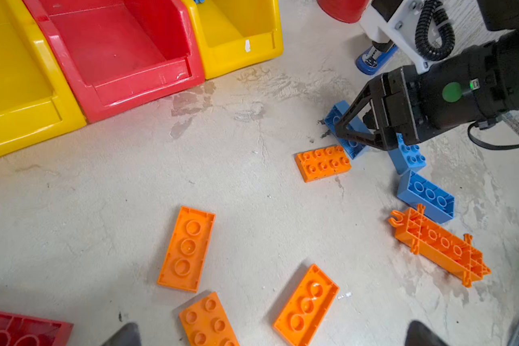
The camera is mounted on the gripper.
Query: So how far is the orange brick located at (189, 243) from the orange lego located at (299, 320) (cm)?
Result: around 11.4 centimetres
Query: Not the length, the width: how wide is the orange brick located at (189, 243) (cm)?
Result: around 3.1 centimetres
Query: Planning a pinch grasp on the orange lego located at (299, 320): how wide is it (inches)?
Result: around 1.3 inches
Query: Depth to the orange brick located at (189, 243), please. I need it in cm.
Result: around 23.6 centimetres
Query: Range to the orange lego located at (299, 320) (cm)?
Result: around 23.4 centimetres
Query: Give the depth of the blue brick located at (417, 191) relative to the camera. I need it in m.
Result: around 0.323 metres
